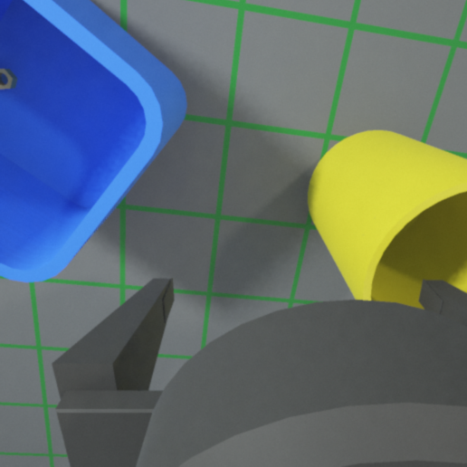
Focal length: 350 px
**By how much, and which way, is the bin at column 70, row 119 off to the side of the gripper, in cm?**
12.0 cm left to line up with the bin at column 70, row 119.

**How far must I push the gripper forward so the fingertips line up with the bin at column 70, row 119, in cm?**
Around 7.8 cm to go.

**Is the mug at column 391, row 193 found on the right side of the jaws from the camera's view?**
Yes.

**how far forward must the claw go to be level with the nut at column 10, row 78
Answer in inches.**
The nut at column 10, row 78: 2.8 in.

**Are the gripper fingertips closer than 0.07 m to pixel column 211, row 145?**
No.

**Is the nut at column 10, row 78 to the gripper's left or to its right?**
Left!

